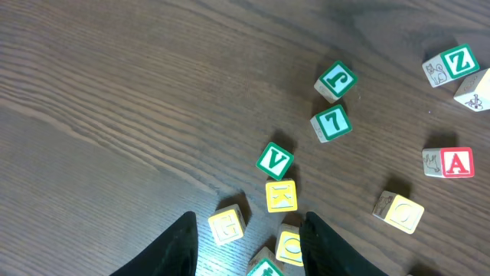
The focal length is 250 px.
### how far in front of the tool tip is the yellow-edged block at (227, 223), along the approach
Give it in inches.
4.8 in

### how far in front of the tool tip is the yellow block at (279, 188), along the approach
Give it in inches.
5.3 in

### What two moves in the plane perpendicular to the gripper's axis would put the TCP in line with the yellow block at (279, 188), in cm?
right by 3.4 cm / down by 8.6 cm

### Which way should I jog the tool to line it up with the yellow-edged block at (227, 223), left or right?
left

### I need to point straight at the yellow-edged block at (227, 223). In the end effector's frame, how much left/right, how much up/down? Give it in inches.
left by 0.8 in / down by 4.7 in

